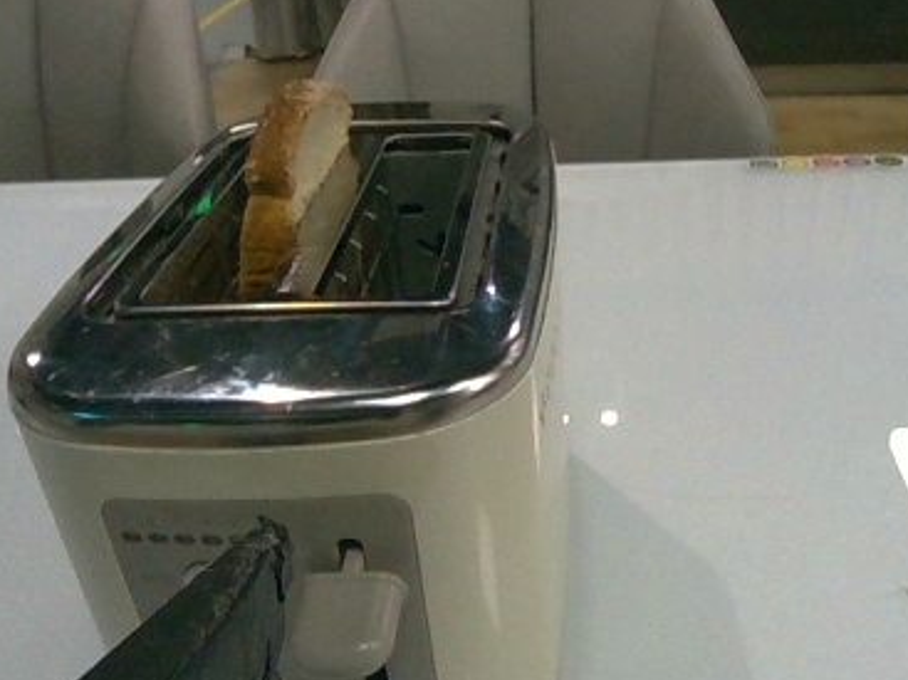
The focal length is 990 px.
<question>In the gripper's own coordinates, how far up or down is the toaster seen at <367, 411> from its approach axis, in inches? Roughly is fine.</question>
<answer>down: 3</answer>
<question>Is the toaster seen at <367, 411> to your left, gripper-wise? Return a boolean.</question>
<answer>True</answer>
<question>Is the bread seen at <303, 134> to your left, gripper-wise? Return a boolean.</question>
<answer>True</answer>
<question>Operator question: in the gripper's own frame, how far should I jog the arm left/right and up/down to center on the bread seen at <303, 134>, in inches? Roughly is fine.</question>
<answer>left: 4; down: 2</answer>
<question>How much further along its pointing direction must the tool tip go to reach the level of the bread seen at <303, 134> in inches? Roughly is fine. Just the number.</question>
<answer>10</answer>
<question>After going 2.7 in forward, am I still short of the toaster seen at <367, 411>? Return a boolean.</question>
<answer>True</answer>
